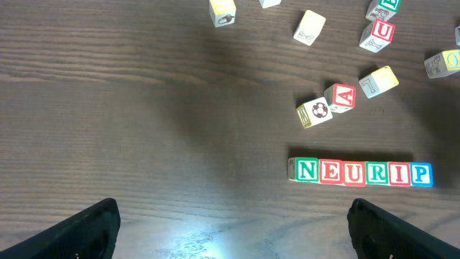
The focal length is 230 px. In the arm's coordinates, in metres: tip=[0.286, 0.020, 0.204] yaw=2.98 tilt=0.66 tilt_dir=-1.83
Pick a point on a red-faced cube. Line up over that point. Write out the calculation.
Red-faced cube: at (341, 93)
Spot straight below the gripper: (217, 187)
Offset right in the image ≈ 0.158 m
Offset up in the image ≈ 0.123 m
Image right, in the arm's axes = (cos(yaw), sin(yaw)) = (cos(2.98), sin(2.98)) = (-0.987, 0.161)
Image up, in the arm's axes = (-sin(yaw), cos(yaw)) = (-0.161, -0.987)
Move = offset right × image right + offset up × image up = 0.158 × (-0.987, 0.161) + 0.123 × (-0.161, -0.987) = (-0.176, -0.096) m
Target = tip + move = (0.286, 0.020) + (-0.176, -0.096) = (0.110, -0.076) m
Length of the move = √((-0.176)² + (-0.096)²) = 0.200 m
Lined up already (within 0.02 m)? 0.200 ≥ 0.02, so no
